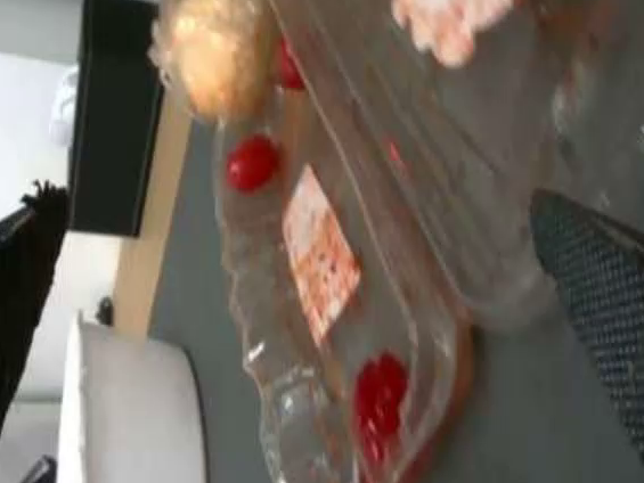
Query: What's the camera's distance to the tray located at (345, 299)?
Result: The camera is 23.9 centimetres from the tray located at (345, 299).
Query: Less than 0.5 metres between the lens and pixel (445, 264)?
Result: yes
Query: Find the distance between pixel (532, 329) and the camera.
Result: Depth: 16.3 centimetres.
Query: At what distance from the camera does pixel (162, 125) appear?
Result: It's about 61.0 centimetres away.
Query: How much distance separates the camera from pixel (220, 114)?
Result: I'd say 33.7 centimetres.
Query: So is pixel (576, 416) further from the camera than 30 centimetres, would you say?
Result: no
